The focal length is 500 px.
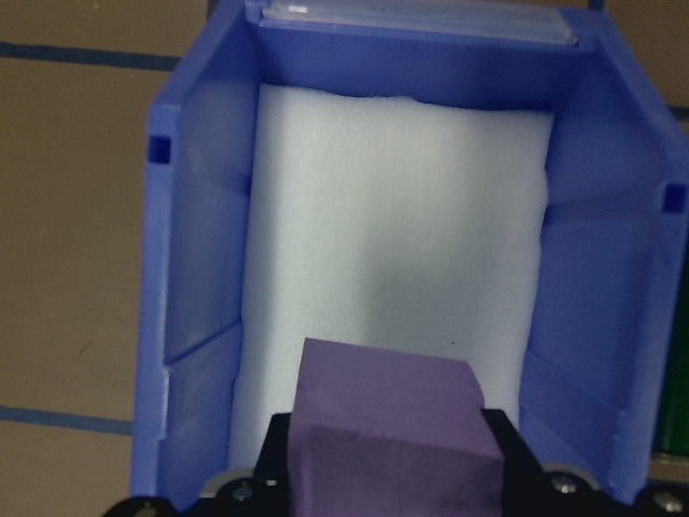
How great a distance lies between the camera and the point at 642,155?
197mm

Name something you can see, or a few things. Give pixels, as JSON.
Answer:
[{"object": "block", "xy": [393, 424]}]

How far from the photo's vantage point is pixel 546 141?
0.286 metres

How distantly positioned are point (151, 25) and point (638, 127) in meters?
0.289

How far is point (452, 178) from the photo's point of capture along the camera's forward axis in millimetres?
290

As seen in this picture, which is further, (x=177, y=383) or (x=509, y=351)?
(x=509, y=351)

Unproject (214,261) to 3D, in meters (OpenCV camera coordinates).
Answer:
(-0.066, 0.001, 0.244)

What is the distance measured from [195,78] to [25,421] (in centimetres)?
27.7

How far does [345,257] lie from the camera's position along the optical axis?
294mm

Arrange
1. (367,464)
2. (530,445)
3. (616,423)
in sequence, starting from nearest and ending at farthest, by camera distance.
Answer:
(367,464), (616,423), (530,445)

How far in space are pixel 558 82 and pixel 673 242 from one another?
0.121 m

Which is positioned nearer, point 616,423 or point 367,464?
point 367,464

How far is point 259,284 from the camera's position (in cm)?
29.6

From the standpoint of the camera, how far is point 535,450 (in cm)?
27.1

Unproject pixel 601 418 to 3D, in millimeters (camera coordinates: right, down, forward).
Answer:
(105, 66, 206)

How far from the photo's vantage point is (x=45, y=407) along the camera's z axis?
33.6cm

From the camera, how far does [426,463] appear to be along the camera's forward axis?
0.129 metres

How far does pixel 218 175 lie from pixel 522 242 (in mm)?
174
